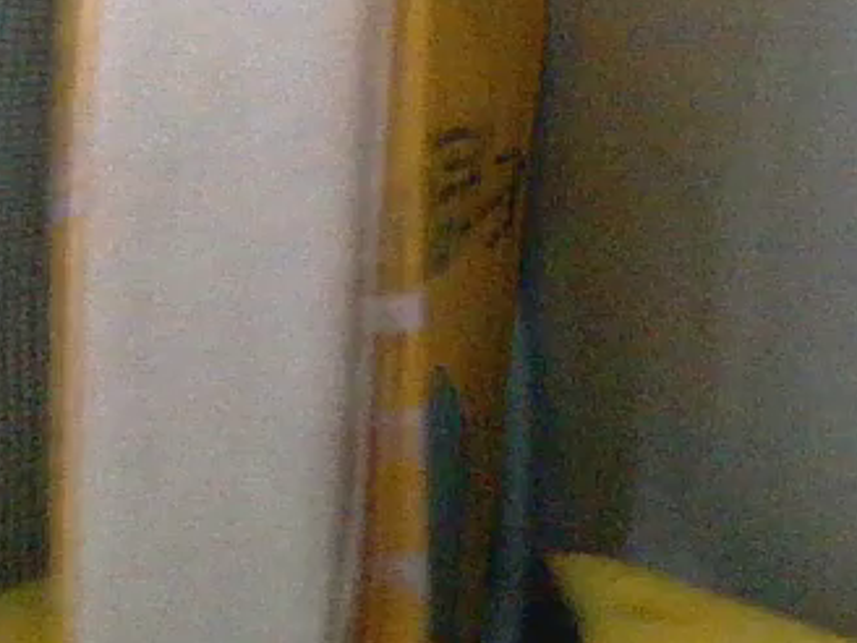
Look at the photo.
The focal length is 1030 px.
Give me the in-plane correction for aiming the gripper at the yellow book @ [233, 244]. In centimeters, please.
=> 0.7 cm to the left and 4.7 cm up in the end effector's frame.
